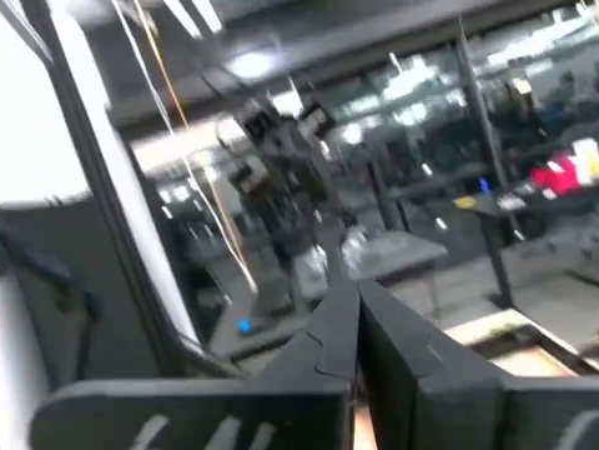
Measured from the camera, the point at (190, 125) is 3.66 metres away.
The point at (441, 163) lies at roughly 3.69 metres from the camera.
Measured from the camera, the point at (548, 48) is 3.47 metres away.
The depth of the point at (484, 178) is 3.68 metres.
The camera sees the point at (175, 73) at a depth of 3.51 metres.
